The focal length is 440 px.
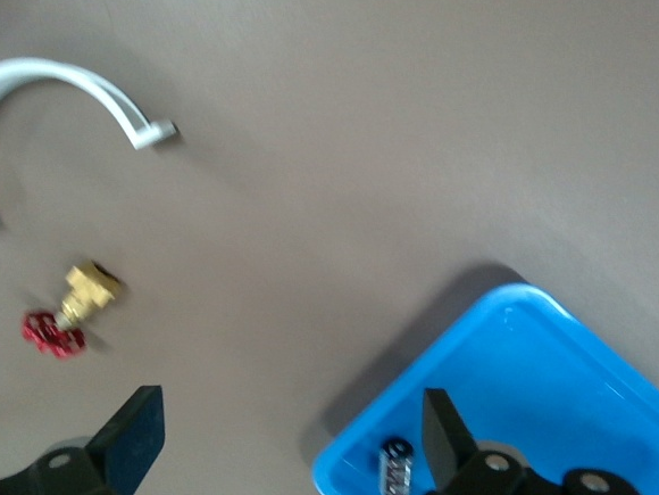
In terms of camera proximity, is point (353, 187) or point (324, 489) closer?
point (353, 187)

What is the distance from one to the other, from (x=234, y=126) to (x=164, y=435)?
9.55 inches

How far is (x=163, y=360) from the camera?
0.393 m

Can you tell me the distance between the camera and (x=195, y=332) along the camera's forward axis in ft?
1.263

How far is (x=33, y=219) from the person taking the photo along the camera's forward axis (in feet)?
1.174

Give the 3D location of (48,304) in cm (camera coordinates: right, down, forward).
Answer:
(-24.7, 5.0, 38.0)

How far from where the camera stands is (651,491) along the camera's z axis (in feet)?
1.381

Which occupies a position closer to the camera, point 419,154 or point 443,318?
point 419,154

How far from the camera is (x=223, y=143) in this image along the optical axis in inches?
13.34

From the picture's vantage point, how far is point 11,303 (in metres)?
0.380

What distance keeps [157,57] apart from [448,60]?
0.704ft

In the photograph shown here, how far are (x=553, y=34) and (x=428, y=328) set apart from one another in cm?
24.3

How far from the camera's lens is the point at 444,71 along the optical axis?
322 mm

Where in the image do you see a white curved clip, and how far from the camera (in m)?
[39, 69], 0.303 m

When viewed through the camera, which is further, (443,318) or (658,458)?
(658,458)

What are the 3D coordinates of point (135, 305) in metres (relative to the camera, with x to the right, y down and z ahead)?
(-0.168, 0.050, 0.378)

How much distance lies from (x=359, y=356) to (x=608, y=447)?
0.813 feet

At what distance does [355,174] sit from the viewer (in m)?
0.344
